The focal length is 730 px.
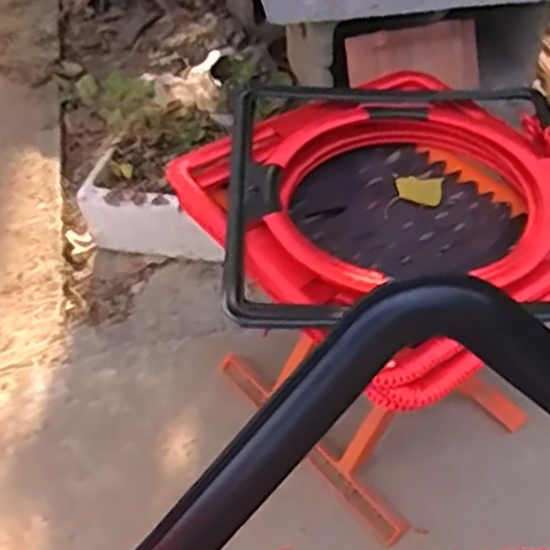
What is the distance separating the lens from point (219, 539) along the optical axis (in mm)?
180

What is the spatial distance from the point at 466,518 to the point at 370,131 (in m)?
0.454

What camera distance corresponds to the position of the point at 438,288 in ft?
0.528

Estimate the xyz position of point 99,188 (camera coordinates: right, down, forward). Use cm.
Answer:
(-24.6, -12.3, 109.7)

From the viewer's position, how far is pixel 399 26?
97.4cm

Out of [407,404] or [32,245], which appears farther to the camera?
[32,245]

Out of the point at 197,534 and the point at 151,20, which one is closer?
the point at 197,534

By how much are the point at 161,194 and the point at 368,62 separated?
0.342m

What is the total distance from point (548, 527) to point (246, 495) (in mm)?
730

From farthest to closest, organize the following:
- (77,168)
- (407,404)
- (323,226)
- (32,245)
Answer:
(77,168) → (32,245) → (323,226) → (407,404)

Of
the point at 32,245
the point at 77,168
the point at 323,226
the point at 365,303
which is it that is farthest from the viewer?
the point at 77,168

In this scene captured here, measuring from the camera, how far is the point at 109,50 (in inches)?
59.64

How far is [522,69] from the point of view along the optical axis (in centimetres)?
110.1

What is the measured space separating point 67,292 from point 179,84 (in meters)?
0.458

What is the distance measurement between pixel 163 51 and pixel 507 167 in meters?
0.974

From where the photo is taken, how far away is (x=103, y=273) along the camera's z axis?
1.125 meters

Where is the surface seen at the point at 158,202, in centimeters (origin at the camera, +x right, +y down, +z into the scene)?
(-15.9, -10.1, 105.9)

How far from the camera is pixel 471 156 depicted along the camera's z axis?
2.390 feet

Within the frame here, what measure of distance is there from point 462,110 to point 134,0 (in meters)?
1.058

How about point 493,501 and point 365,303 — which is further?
point 493,501

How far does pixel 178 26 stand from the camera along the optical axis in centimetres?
159.5

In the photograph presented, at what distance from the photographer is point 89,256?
114.2 centimetres

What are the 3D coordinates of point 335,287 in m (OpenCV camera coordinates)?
(0.049, 0.010, 0.584)
